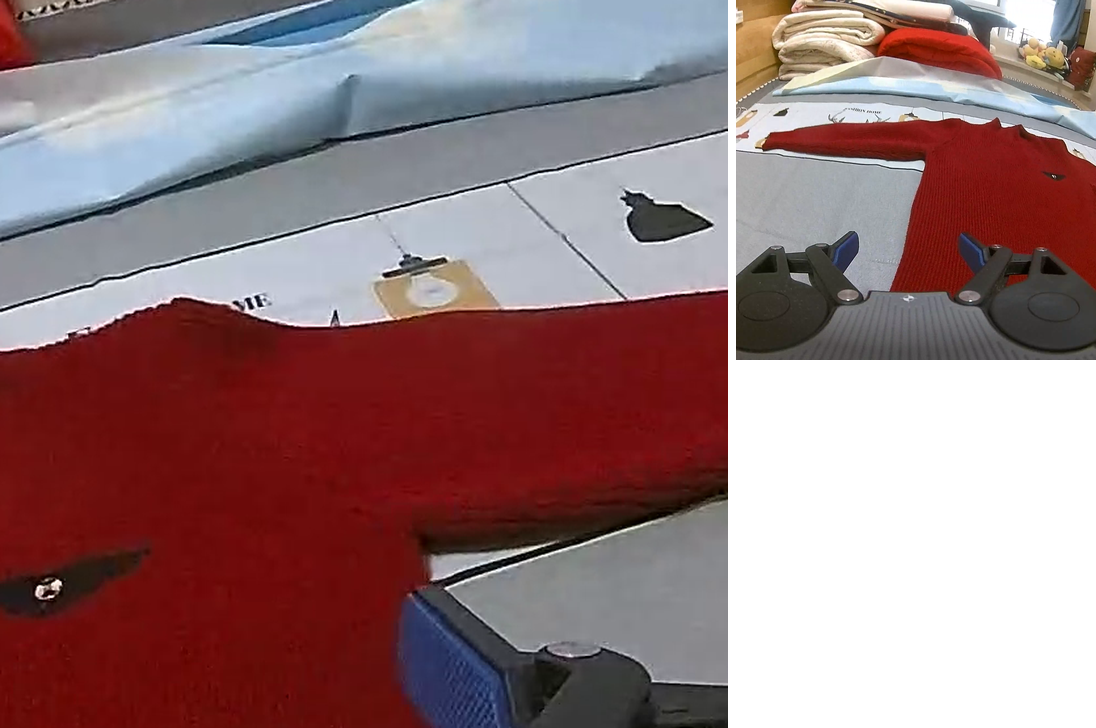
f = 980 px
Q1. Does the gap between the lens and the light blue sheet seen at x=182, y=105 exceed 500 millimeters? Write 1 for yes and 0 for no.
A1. 1

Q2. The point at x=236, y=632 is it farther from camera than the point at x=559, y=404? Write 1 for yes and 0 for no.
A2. 0

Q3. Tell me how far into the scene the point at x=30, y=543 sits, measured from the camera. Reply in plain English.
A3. The point at x=30, y=543 appears at a camera distance of 418 millimeters.

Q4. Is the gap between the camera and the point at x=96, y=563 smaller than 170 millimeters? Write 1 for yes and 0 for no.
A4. 0

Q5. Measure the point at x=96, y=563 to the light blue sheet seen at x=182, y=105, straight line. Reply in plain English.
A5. The segment joining the point at x=96, y=563 and the light blue sheet seen at x=182, y=105 has a length of 513 millimeters.

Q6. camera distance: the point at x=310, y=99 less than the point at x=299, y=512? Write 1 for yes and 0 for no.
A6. 0

